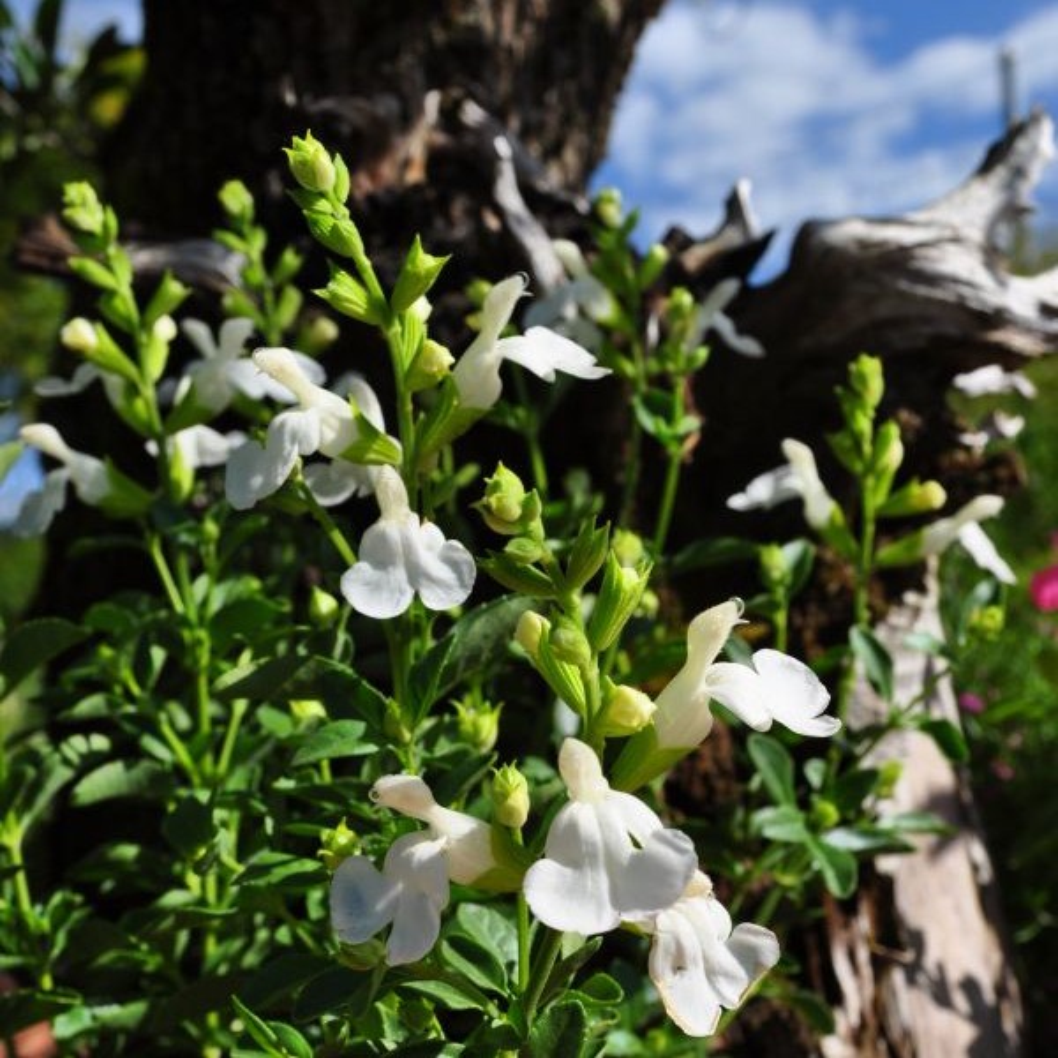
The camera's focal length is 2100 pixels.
[request] Which object, the green leaf at (468, 649) or the white flower at (411, 873), has more distance to the camera? Use a full sentence.
[reply] In this photo, of the green leaf at (468, 649) and the white flower at (411, 873), the more distant one is the green leaf.
[request] Depth reading at the white salvia flower at (603, 854)? I need it in millimetres. Use a full sentence.
[reply] The camera sees the white salvia flower at (603, 854) at a depth of 263 mm.
[request] Could you estimate how far the spot at pixel (439, 586) is from the camera? I need it in millimetres. Use a full sentence.
[reply] Relative to the camera, the spot at pixel (439, 586) sits at a depth of 294 mm.
